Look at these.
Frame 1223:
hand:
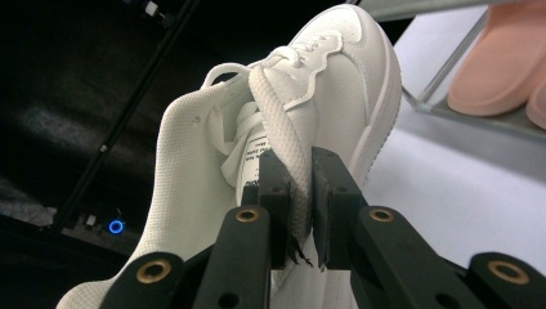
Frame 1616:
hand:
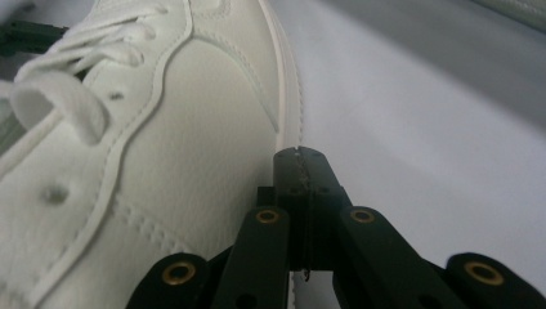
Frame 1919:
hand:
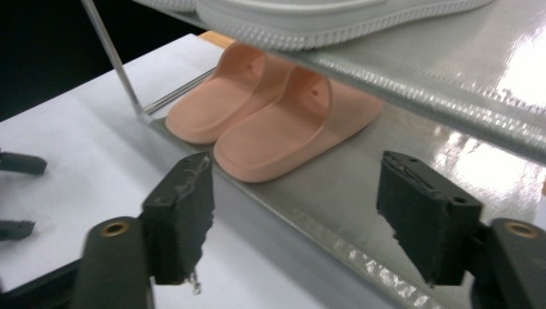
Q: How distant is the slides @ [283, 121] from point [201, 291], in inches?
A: About 8 in apart.
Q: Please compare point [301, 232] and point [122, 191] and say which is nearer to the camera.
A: Point [301, 232], by the look of it.
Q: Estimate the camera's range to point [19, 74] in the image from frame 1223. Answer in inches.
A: That's 40 in.
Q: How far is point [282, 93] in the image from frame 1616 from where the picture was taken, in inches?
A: Its depth is about 5 in.
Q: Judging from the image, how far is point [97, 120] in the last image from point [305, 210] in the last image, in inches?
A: It comes to 13 in.
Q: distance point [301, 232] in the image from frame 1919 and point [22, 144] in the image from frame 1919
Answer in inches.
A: Around 15 in.
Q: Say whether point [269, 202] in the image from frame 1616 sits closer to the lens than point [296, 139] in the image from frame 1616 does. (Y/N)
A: Y
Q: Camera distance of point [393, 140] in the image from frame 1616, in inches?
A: Its depth is about 5 in.
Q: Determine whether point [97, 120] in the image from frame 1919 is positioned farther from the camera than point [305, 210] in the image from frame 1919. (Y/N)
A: Y
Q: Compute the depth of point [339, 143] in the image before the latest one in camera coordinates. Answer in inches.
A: It's about 6 in away.
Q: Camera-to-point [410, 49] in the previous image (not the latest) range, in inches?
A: Approximately 6 in.
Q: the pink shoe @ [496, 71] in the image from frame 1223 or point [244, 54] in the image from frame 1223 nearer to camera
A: The pink shoe @ [496, 71] in the image from frame 1223 is closer.
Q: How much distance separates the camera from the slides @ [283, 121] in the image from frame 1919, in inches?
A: Depth: 13 in.
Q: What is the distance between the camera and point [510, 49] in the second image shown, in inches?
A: Roughly 5 in.
